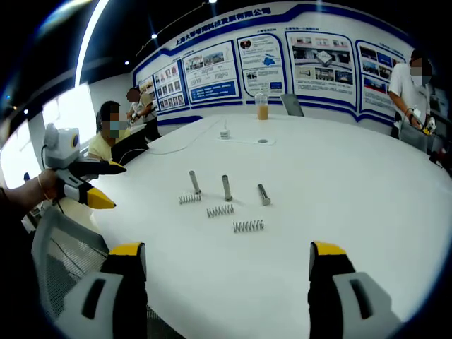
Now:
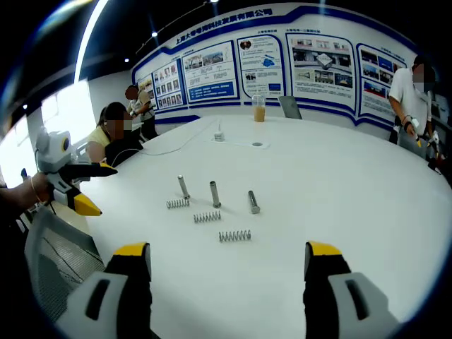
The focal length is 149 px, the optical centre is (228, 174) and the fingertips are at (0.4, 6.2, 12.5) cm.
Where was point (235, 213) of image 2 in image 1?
[247, 205]
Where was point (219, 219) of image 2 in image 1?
[231, 211]
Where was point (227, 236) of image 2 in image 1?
[240, 227]
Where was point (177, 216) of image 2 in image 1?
[189, 211]
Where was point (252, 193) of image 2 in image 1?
[261, 186]
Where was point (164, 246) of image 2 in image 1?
[176, 240]
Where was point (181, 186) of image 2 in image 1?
[192, 181]
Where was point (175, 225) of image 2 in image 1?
[187, 220]
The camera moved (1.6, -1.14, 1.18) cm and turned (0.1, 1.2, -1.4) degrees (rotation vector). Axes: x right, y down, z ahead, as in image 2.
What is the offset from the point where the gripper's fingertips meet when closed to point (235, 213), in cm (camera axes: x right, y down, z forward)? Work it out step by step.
Match in image 1: (247, 205)
Lens distortion: small
Corrected for the turn = (247, 205) rotated by (-0.1, -1.2, 1.4) degrees = (243, 206)
Shift in x = 243 − 235 = 8 px, too small to triangulate
Depth ≈ 27.8 cm
Right of the camera ≈ 1.3 cm
Down from the camera ≈ 7.5 cm
From the fingertips = (right, down, depth) − fingertips = (1.3, 7.5, 27.8) − (0.4, 6.2, 12.5) = (0.9, 1.3, 15.3) cm
Between the fingers? no
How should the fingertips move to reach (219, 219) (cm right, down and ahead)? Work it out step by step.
Match in image 1: (231, 211)
Lens distortion: small
Corrected for the turn = (231, 211) rotated by (-0.1, -1.2, 1.4) degrees = (227, 211)
Shift in x = 227 − 219 = 8 px, too small to triangulate
Depth ≈ 27.0 cm
Right of the camera ≈ -1.8 cm
Down from the camera ≈ 8.4 cm
From the fingertips = (right, down, depth) − fingertips = (-1.8, 8.4, 27.0) − (0.4, 6.2, 12.5) = (-2.2, 2.2, 14.5) cm
Between the fingers? no
